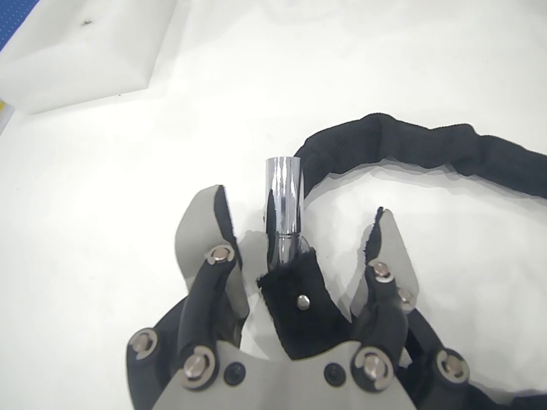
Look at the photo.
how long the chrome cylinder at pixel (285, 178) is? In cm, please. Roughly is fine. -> 5cm
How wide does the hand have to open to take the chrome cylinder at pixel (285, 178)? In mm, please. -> 17mm
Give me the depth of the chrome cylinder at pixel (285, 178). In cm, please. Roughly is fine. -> 10cm
